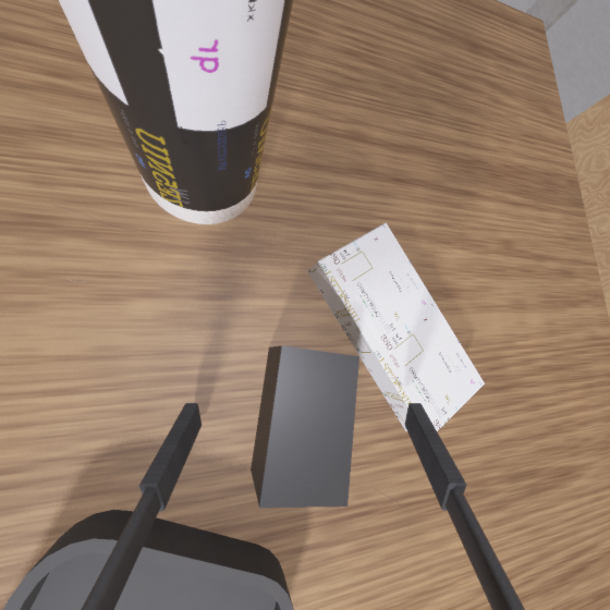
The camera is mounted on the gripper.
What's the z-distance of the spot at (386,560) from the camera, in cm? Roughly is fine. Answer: 15
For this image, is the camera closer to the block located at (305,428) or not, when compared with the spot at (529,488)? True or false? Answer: true
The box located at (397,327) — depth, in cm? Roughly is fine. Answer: 16
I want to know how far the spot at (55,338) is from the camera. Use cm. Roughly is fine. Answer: 13
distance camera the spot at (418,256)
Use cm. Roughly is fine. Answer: 20
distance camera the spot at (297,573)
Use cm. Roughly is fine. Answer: 14
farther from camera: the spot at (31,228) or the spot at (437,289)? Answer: spot at (437,289)
